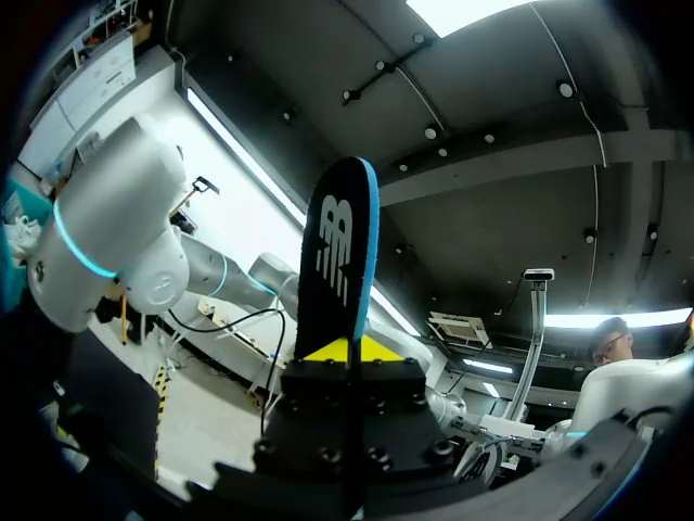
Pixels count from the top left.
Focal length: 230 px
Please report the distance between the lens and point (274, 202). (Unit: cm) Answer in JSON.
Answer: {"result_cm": 318.3}
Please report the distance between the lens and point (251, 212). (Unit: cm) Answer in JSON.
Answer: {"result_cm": 295.0}
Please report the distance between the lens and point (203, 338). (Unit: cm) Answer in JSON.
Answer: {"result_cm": 246.8}
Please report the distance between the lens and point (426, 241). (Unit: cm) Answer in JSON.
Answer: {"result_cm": 347.6}
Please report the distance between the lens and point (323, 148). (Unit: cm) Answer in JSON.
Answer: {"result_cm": 304.6}
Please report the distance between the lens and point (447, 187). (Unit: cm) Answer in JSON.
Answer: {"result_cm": 207.7}
